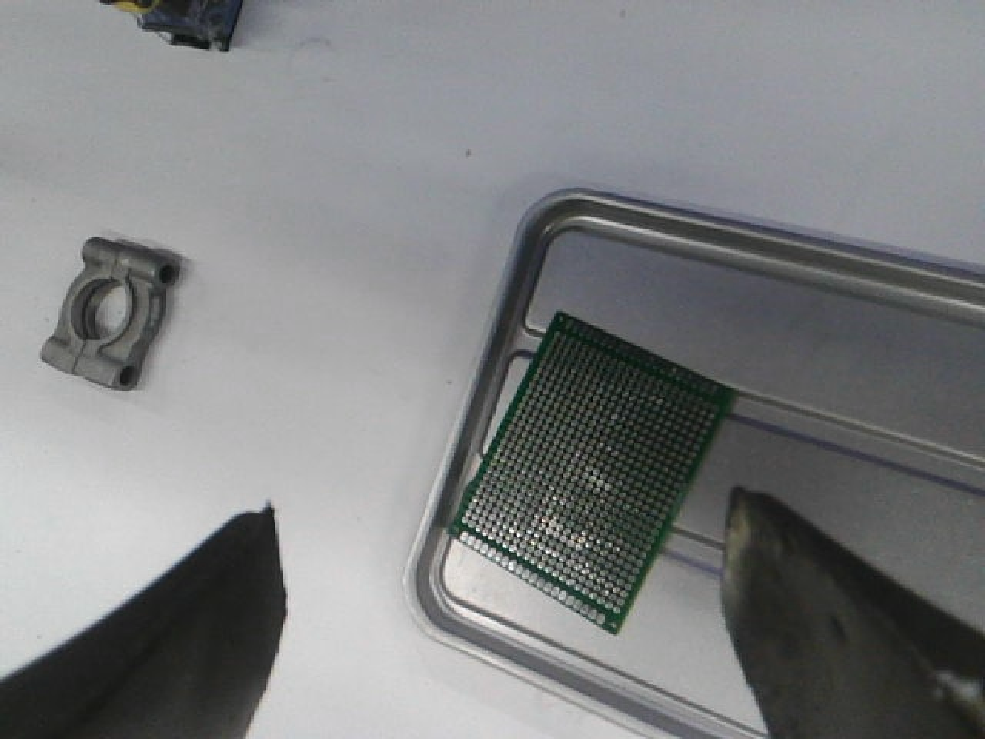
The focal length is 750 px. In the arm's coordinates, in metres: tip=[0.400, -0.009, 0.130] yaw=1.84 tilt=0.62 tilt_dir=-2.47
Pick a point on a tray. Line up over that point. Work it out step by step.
Tray: at (850, 347)
Going straight down, the gripper lands at: (602, 533)
Gap right in the picture ≈ 0.071 m
Gap up in the picture ≈ 0.049 m
Picture right, in the arm's axes = (cos(yaw), sin(yaw)) = (cos(1.84), sin(1.84)) = (-0.266, 0.964)
Picture up, in the arm's axes = (-sin(yaw), cos(yaw)) = (-0.964, -0.266)
Move = gap right * picture right + gap up * picture up = 0.071 * (-0.266, 0.964) + 0.049 * (-0.964, -0.266) = (-0.066, 0.055) m
New position = tip + move = (0.400, -0.009) + (-0.066, 0.055) = (0.334, 0.046) m
Distance to move = sqrt((-0.066)^2 + 0.055^2) = 0.086 m
Lined up before the move (within 0.02 m)? 0.086 >= 0.02, so no
